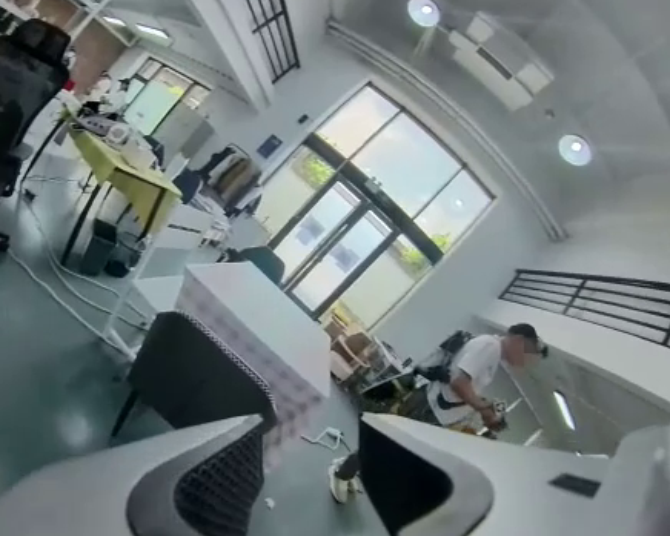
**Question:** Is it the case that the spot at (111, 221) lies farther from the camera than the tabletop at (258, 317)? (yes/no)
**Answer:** yes

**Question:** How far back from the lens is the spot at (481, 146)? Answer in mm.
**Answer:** 4030 mm

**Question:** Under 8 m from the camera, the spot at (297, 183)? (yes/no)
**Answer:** yes

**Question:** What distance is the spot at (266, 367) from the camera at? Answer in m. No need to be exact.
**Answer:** 0.73 m

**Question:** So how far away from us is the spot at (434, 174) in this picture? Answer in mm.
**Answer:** 4354 mm

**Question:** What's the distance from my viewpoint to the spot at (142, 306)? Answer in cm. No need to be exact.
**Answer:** 130 cm

